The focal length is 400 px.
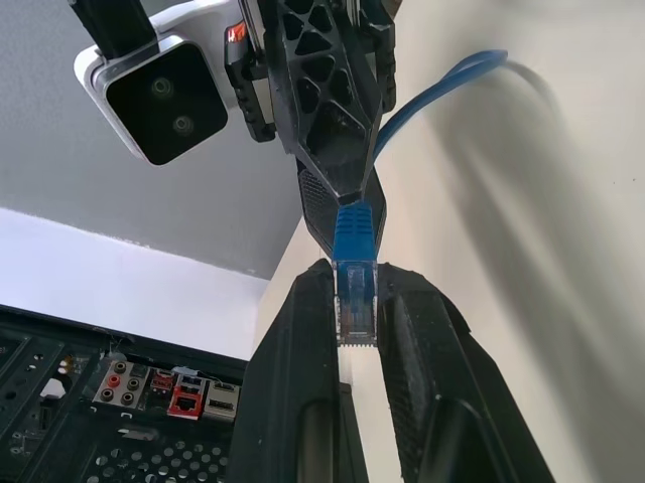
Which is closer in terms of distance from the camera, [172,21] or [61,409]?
[172,21]

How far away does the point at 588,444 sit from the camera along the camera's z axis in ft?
0.408

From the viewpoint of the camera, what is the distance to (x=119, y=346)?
264 mm

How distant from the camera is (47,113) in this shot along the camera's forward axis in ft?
2.206

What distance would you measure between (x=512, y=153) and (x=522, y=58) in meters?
0.055

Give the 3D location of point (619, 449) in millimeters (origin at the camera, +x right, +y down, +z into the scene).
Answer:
(87, 60, 116)

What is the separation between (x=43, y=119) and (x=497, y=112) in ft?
2.469

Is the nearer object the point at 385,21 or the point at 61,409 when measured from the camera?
the point at 385,21

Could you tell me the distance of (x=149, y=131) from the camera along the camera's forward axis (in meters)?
0.153

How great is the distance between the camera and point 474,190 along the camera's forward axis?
22.5cm

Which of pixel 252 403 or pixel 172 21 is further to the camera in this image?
pixel 172 21

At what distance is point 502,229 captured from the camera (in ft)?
0.635

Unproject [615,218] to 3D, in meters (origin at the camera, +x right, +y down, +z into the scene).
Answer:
(0.103, -0.009, 0.139)

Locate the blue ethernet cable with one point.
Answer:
[355, 263]

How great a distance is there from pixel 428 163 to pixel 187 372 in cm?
22.0

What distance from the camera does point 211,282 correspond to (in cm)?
84.8

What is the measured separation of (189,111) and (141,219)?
0.725 m

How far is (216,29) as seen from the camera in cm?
15.2
